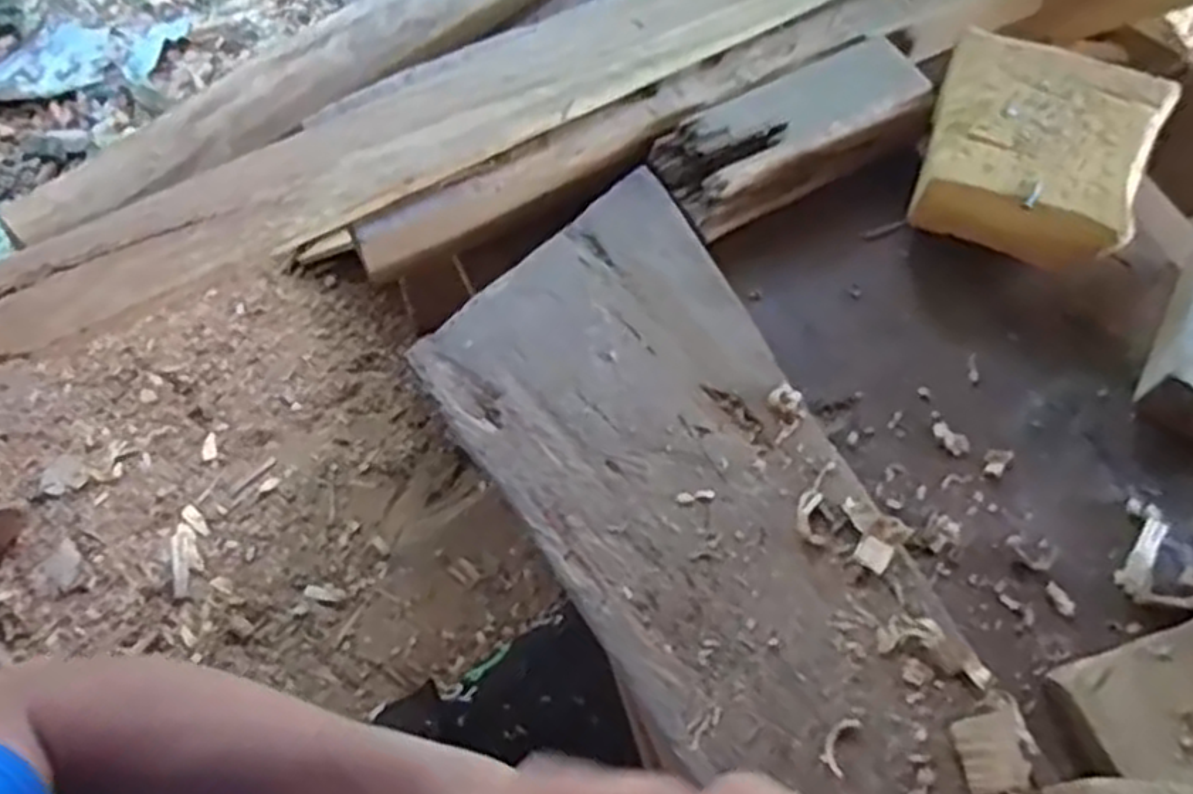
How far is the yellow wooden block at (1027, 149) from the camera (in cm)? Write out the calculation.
Endpoints: (931, 120), (1139, 186)
Physical span ≈ 11.8 cm
Span in pixels = √((1139 − 931)² + (186 − 120)²) = 218 px
Focal length ≈ 960 px
Distance = focal length × physical span ÷ span in pixels = 960 × 11.8 ÷ 218 = 52.0 cm
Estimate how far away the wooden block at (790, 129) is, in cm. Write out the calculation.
Endpoints: (671, 196), (923, 71)
Physical span ≈ 15.6 cm
Span in pixels = √((923 − 671)² + (196 − 71)²) = 281 px
Distance = focal length × physical span ÷ span in pixels = 960 × 15.6 ÷ 281 = 53.3 cm
